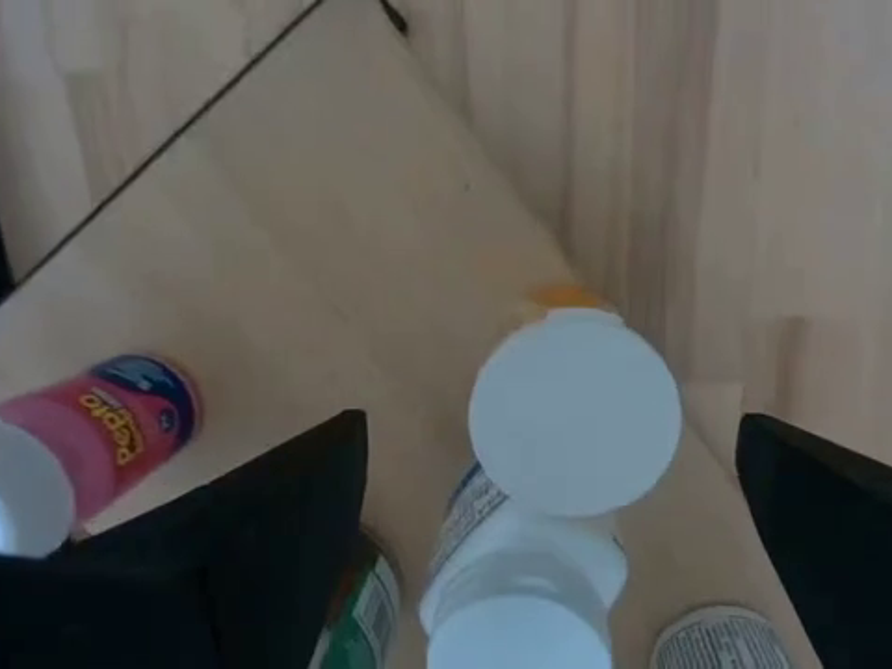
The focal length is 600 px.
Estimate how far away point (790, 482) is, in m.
0.092
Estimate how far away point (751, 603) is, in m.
0.212
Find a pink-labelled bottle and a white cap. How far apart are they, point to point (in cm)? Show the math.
Pink-labelled bottle: at (21, 467), depth ≈ 13.4 cm
White cap: at (575, 400), depth ≈ 12.5 cm
Difference in the image plane ≈ 12.4 cm
Depth difference = 13.4 − 12.5 = 0.9 cm
Distance = √(difference in the image plane² + depth difference²) = √(12.4² + 0.9²) = 12.4 cm
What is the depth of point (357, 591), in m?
0.185
